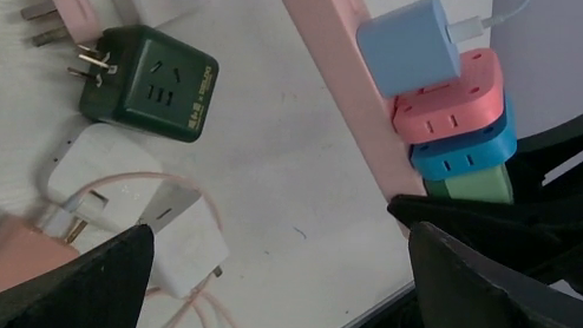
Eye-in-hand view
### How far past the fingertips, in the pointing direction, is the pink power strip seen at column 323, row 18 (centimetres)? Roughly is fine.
about 13 centimeters

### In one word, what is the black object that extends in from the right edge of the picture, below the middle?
Gripper

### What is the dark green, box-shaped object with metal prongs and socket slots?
It is a plug-in power adapter with socket outlets.

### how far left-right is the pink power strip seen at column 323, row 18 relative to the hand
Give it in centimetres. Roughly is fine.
2 centimeters right

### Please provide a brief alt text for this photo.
Colourful plugs and chargers on a white surface

